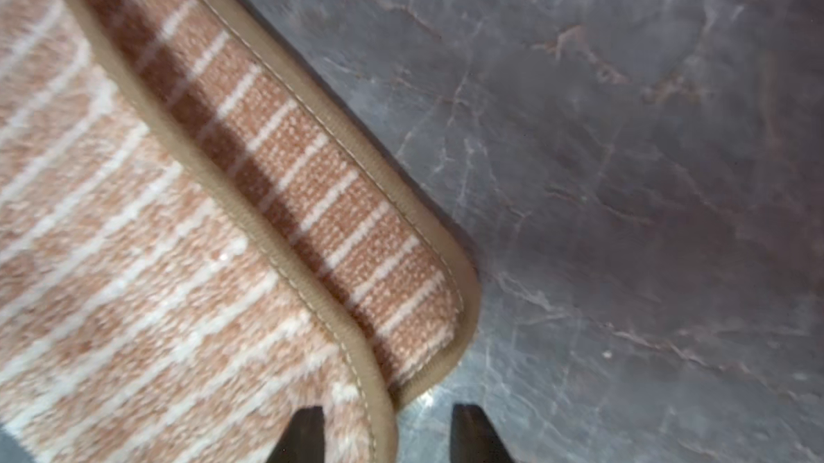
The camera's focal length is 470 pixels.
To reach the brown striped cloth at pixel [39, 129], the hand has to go left.
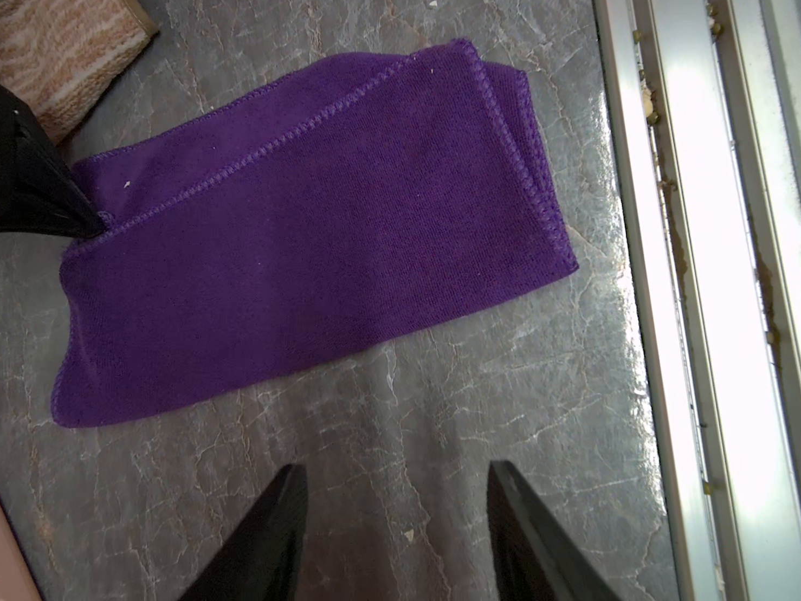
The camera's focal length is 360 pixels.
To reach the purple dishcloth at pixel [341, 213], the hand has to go left.
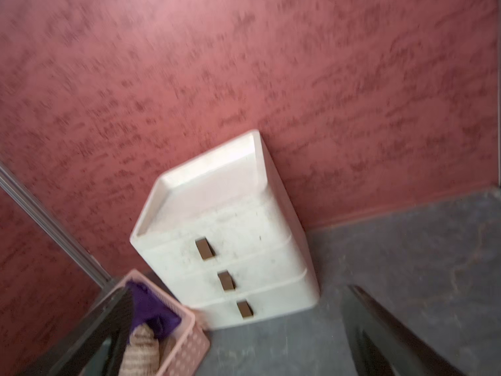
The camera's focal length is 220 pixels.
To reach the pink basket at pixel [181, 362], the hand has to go left.
